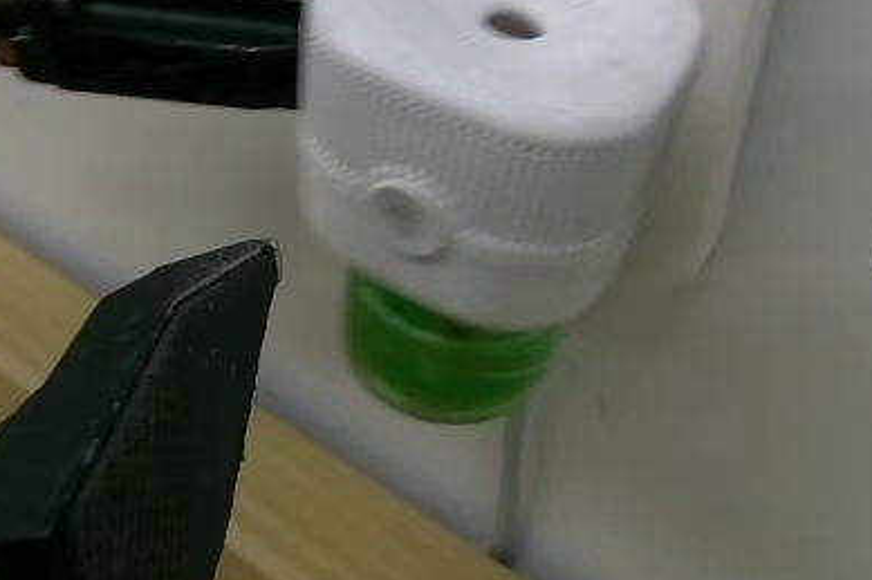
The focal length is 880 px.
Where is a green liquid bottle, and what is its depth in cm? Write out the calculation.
Position in the image: (438, 368)
Edge pixels: (346, 334), (534, 387)
Size in the image = √((534 − 346)² + (387 − 334)²) = 195 px
True size ≈ 3.9 cm
Distance = focal length × true size / size in the image = 880 × 3.9 / 195 = 17.6 cm
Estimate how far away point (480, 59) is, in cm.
12.5
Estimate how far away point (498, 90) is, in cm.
11.9
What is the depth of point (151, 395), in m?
0.069
